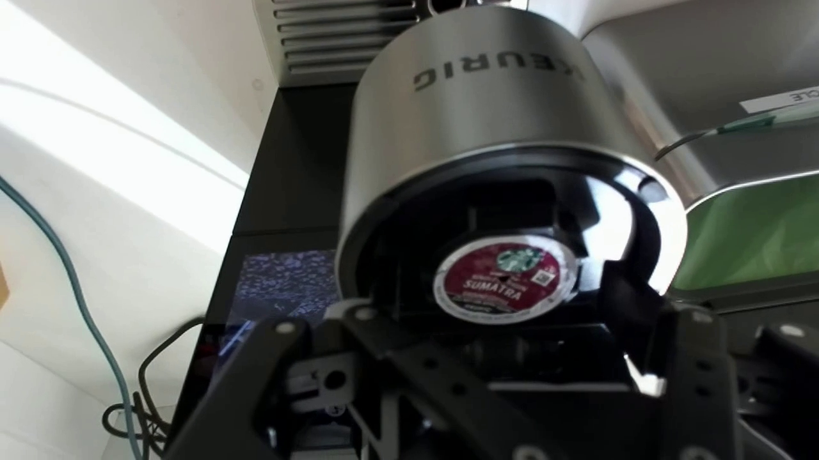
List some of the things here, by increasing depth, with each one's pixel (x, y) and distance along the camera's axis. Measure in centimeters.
1. green bin liner: [764, 231]; 33.3 cm
2. teal cable: [5, 186]; 49.4 cm

